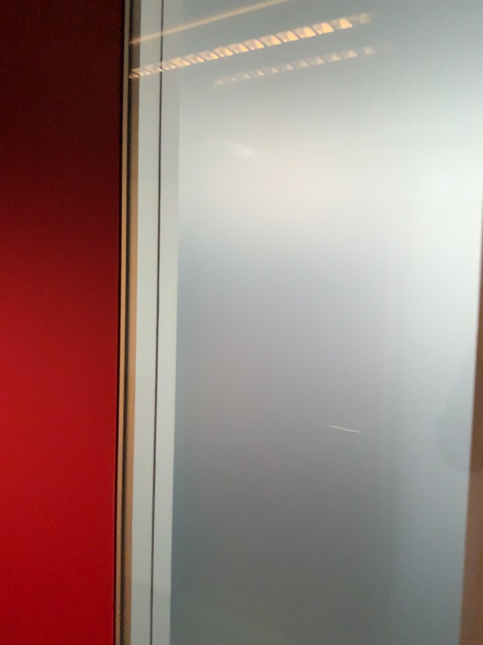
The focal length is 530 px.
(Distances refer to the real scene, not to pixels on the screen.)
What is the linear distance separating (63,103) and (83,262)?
23 centimetres

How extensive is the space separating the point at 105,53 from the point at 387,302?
1.65ft

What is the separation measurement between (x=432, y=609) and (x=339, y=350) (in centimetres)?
32

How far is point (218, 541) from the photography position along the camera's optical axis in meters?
0.78

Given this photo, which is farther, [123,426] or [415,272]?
[123,426]

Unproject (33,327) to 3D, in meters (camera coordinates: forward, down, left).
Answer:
(0.83, 0.02, 0.32)

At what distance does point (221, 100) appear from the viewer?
752 millimetres

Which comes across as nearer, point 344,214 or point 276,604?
point 344,214

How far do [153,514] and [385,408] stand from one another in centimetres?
38

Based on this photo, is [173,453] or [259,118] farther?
[173,453]

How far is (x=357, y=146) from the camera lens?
2.15ft

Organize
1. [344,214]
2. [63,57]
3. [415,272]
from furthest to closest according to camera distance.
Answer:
[63,57], [344,214], [415,272]

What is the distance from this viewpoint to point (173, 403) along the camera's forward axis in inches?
31.9

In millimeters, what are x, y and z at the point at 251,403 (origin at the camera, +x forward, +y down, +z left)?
(743, 122, -15)

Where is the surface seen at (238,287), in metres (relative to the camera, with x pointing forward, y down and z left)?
(0.75, -0.04, 0.00)

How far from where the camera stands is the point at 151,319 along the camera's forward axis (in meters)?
0.75

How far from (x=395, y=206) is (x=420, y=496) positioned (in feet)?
1.12

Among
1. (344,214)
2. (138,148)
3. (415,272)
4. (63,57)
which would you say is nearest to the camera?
(415,272)

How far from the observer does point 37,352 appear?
0.82 meters

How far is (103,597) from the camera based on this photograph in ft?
2.49

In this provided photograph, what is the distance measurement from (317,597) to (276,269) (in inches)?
17.0

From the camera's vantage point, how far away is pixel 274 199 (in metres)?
0.72

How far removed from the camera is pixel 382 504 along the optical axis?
25.6 inches
